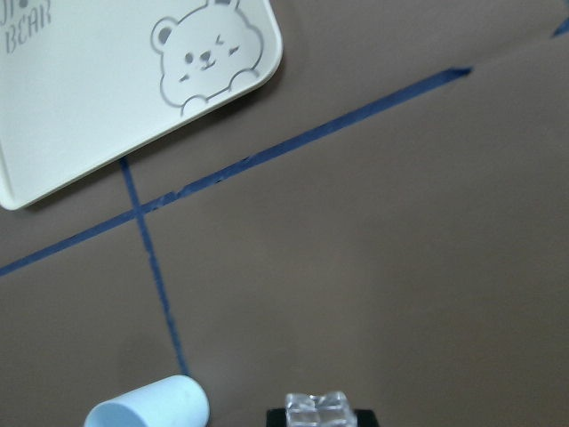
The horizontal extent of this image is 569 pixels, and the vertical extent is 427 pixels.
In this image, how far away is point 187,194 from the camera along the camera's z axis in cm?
38.3

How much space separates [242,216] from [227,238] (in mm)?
26

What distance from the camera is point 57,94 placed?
16.95 inches

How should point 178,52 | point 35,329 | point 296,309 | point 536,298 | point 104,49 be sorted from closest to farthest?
point 536,298
point 296,309
point 178,52
point 104,49
point 35,329

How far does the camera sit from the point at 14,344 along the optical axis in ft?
1.595

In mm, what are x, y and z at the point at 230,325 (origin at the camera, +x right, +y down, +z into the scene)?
(-50, 103, 374)

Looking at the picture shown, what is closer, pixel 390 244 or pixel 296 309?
pixel 390 244

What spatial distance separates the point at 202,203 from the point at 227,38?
0.145 meters

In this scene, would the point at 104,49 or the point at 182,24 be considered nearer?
the point at 182,24

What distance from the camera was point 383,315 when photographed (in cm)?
32.2

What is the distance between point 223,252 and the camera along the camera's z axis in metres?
0.372

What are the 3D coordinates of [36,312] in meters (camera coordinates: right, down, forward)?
(-0.285, 0.115, 0.469)

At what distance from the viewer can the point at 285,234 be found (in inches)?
13.68

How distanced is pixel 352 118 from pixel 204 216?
0.158 metres

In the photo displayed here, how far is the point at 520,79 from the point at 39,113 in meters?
0.454

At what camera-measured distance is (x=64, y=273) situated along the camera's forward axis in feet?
1.474

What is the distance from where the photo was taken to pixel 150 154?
395mm

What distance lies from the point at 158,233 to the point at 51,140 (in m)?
0.164

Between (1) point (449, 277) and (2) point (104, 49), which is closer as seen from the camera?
(1) point (449, 277)

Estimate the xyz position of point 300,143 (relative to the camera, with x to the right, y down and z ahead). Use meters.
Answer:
(0.012, -0.056, 0.337)

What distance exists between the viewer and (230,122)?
1.181ft

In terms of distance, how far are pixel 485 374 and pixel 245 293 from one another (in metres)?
0.198

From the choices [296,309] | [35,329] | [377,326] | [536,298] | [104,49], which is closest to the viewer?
[536,298]
